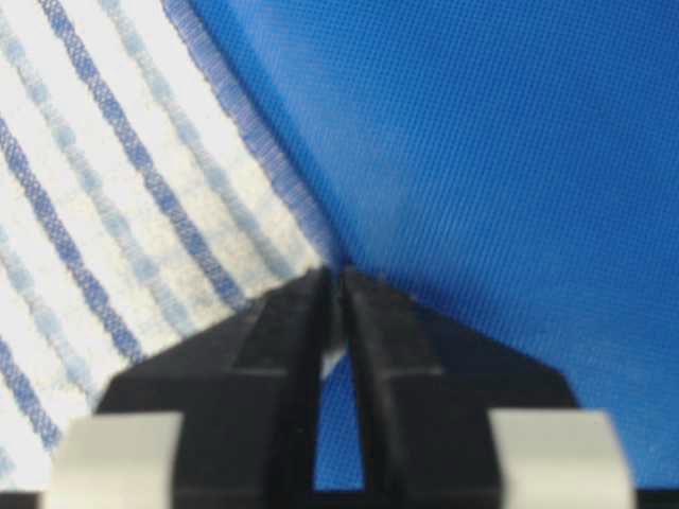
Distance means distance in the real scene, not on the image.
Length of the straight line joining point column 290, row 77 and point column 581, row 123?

63 millimeters

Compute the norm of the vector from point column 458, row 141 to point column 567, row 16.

36 millimeters

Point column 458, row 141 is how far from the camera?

147 millimeters

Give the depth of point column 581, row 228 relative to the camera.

148 millimeters

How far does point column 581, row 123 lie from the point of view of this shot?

148 millimeters

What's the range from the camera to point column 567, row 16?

148 millimeters

